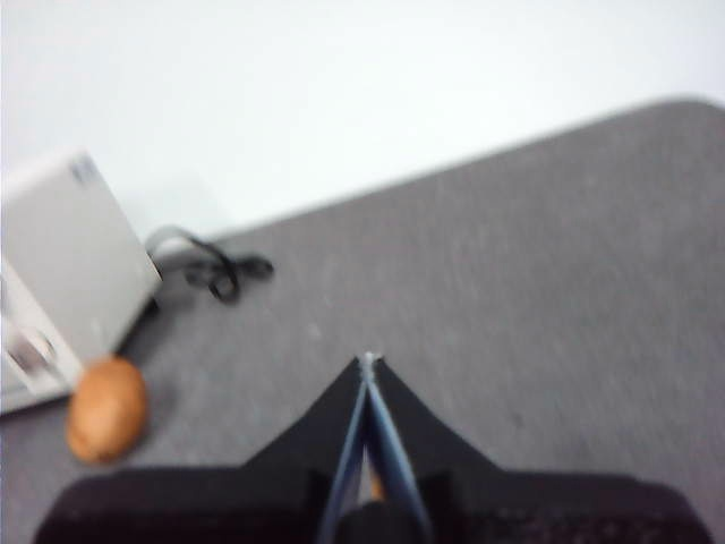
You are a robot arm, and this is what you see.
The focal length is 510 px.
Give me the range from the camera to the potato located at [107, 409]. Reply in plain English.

I'd estimate 40.1 cm.

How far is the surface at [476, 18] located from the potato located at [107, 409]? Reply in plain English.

The distance is about 62.3 cm.

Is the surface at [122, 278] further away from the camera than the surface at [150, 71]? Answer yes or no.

no

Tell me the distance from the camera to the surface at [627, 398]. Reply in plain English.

Somewhere near 31.9 cm.

